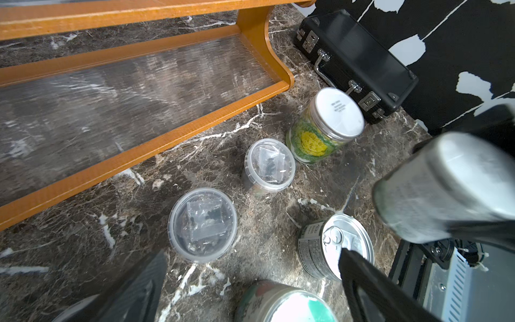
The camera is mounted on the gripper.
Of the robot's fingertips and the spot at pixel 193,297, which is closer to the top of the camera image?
the robot's fingertips
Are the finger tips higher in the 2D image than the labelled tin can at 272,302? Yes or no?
yes
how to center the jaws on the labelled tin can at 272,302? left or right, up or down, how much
right 1.7 cm, down 9.2 cm
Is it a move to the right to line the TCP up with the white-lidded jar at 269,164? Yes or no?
yes
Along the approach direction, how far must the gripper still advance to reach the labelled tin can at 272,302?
2.5 cm
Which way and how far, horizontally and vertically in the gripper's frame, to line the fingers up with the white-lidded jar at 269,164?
right 2.2 cm, down 3.0 cm
